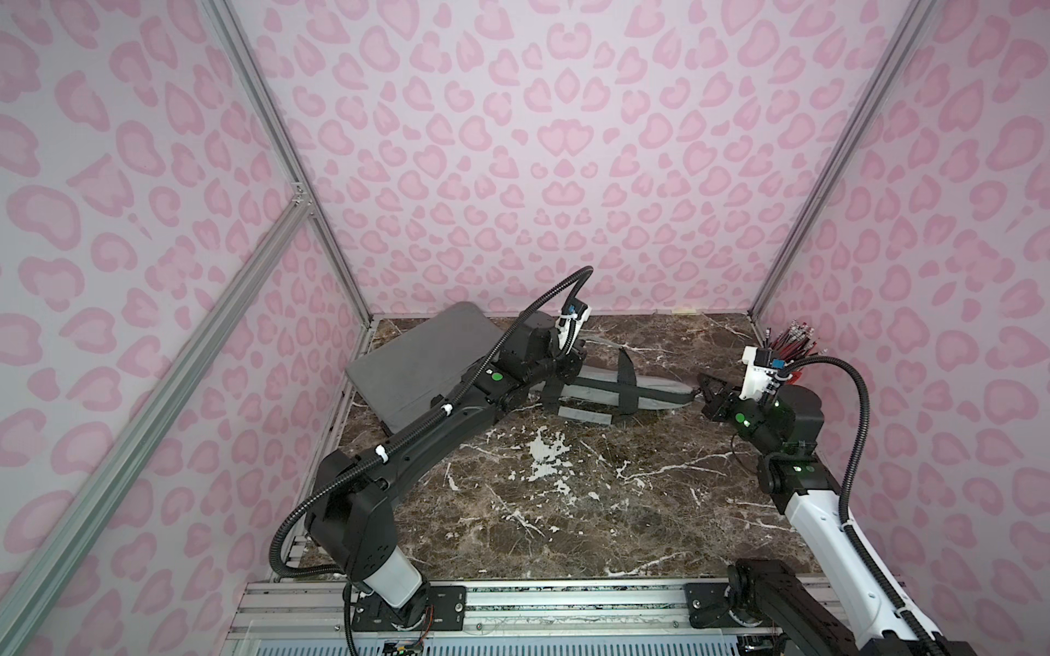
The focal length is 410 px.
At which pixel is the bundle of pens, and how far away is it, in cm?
(792, 338), 93.3 cm
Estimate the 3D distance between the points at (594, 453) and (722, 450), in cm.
29.6
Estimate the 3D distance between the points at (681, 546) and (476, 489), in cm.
44.1
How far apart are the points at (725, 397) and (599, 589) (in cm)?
43.9
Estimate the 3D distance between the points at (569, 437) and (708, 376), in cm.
36.5
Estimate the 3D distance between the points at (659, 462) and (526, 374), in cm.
49.0
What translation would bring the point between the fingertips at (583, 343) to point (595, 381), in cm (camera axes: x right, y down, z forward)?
2.4, 7.6, 0.6
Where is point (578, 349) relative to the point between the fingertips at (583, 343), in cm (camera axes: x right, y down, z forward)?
-1.8, 1.3, -9.4
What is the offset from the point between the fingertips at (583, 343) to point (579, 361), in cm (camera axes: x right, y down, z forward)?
-1.7, 3.3, -10.5
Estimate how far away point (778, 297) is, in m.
1.182
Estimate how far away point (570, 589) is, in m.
0.783
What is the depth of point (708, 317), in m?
1.233
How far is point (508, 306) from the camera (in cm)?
126.7
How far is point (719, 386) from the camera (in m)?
0.724
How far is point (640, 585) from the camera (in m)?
0.787
